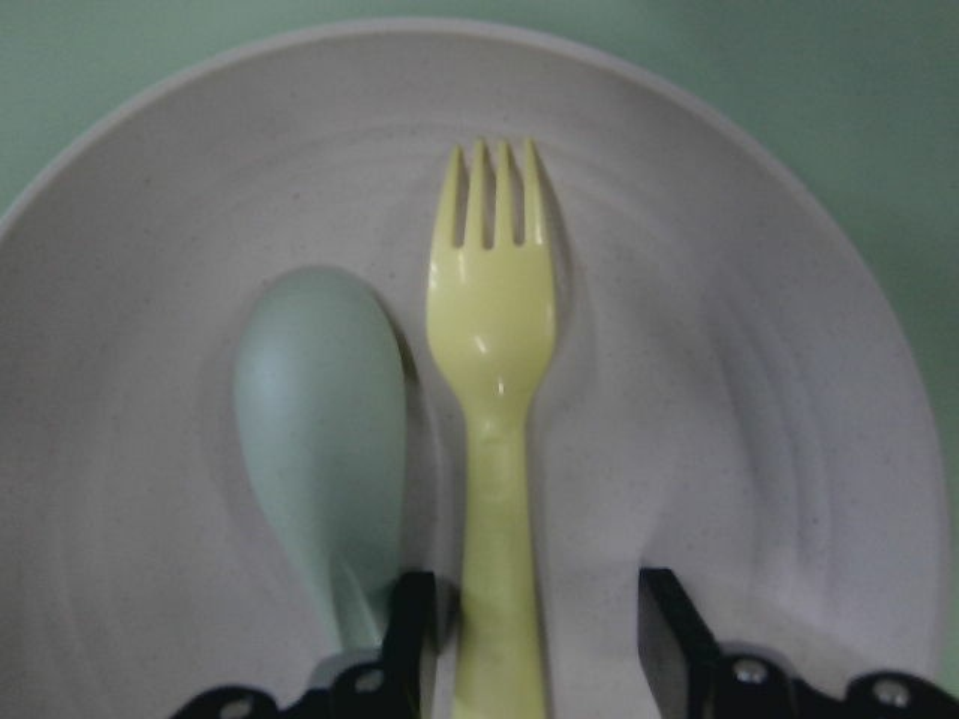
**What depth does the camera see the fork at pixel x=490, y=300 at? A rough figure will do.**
14 centimeters

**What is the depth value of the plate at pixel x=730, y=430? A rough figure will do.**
15 centimeters

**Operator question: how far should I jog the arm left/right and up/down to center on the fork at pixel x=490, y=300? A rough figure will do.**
1 centimeter left, then 7 centimeters up

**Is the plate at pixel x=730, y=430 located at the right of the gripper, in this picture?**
Yes

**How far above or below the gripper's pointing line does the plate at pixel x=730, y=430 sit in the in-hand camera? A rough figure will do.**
4 centimeters up

